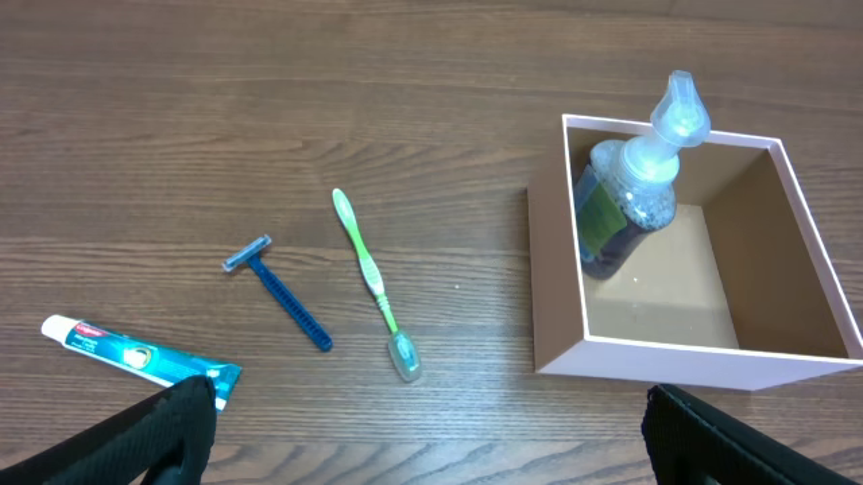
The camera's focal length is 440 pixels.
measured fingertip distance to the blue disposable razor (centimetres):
31.1
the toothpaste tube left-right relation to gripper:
left
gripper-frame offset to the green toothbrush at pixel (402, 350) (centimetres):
2.3 left, 14.7 down, 19.2 forward
